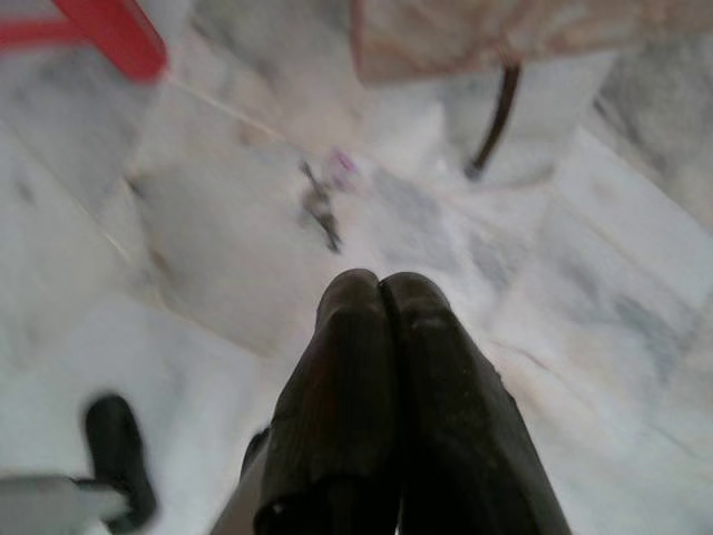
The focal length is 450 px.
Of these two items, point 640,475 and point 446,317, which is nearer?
point 446,317

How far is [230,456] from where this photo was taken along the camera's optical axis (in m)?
0.672

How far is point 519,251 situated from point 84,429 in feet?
2.305

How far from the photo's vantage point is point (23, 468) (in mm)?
659

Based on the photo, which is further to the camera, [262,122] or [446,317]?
[262,122]

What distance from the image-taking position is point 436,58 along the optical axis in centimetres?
42.9

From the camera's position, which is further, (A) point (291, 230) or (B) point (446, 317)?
(A) point (291, 230)

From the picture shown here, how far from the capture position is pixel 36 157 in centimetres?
69.5

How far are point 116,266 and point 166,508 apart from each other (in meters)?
0.365

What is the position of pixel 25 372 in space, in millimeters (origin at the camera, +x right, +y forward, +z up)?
(-485, 666, -163)

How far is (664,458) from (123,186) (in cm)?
92.9

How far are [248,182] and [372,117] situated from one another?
22.0cm

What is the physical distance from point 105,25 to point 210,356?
47.9 centimetres

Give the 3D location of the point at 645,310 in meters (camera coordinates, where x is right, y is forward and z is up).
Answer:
(0.460, 0.701, -0.075)

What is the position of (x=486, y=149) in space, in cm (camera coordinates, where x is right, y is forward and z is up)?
(19.0, 63.8, 16.1)

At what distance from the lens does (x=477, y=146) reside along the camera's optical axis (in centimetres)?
71.5

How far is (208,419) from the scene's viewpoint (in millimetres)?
670

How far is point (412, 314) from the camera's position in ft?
0.238

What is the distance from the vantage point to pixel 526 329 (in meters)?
0.695

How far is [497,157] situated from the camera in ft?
2.343

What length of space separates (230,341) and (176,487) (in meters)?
0.226
